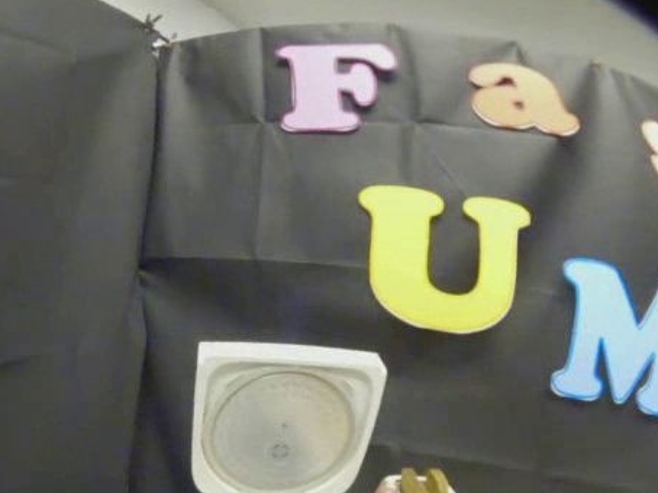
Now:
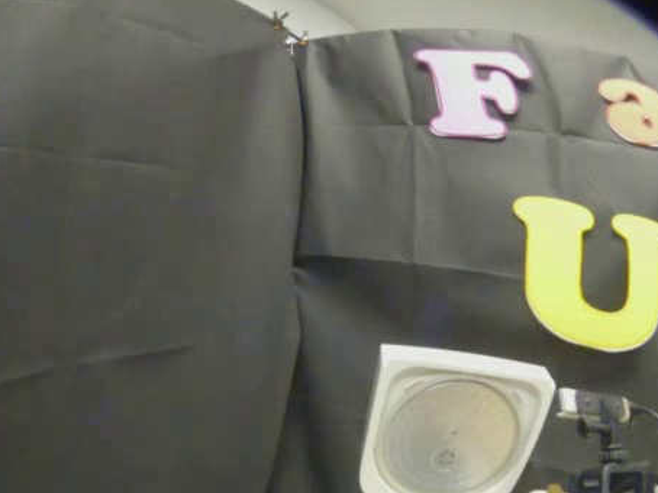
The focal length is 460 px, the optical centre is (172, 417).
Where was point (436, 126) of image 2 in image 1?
[288, 122]
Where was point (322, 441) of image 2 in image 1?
[175, 442]
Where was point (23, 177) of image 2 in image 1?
out of view
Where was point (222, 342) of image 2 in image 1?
[62, 350]
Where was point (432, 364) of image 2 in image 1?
[253, 358]
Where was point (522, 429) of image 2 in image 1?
[357, 417]
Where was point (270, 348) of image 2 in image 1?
[114, 352]
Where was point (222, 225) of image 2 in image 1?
[59, 232]
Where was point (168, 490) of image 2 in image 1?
out of view
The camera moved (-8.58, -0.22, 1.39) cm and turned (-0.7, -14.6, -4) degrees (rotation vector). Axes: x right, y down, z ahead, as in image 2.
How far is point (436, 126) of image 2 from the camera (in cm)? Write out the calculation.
Same point in image 1: (288, 122)
Lens distortion: too large to triangulate
Depth ≈ 76.2 cm
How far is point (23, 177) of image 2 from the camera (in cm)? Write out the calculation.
Same point in image 1: out of view, so can't triangulate
Depth ≈ 62.5 cm
